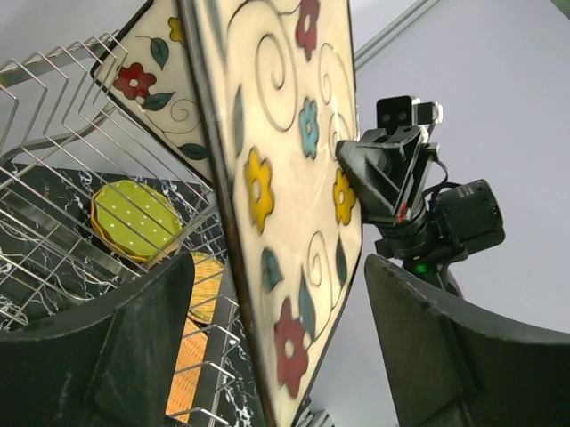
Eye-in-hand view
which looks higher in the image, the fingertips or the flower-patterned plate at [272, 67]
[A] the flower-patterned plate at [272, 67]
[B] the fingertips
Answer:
[A]
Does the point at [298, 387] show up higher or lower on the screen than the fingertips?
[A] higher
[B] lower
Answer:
[B]
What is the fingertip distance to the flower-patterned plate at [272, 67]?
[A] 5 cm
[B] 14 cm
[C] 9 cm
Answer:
[C]
